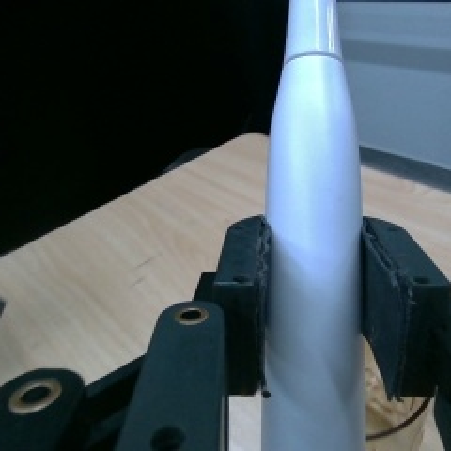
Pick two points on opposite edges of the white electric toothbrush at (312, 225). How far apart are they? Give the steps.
Physical size ≈ 2.2 cm
Edge pixels: (269, 225), (361, 225)
Size in pixels = 361 - 269 = 92 px
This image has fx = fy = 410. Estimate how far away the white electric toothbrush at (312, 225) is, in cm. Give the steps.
Distance = focal length * physical size / size in pixels = 410 * 2.2 / 92 = 9.8 cm
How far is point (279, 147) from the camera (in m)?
0.104
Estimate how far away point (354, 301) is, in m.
0.096
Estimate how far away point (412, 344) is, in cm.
7.5
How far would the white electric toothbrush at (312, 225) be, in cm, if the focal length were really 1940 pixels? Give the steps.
Distance = focal length * physical size / size in pixels = 1940 * 2.2 / 92 = 46.4 cm
